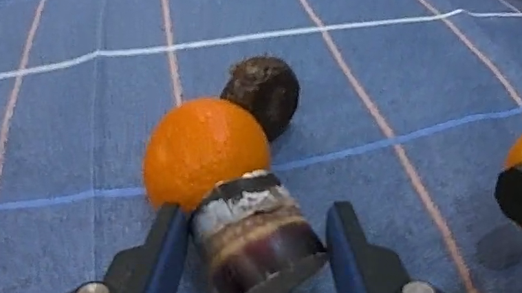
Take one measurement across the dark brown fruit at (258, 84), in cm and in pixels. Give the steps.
Physical size ≈ 3.3 cm
Edges: (236, 64), (293, 115)
Apparent size = sqrt((293 - 236)^2 + (115 - 64)^2) = 76 px
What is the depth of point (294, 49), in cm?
23.3
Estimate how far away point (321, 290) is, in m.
0.134
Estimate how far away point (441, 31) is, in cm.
25.2
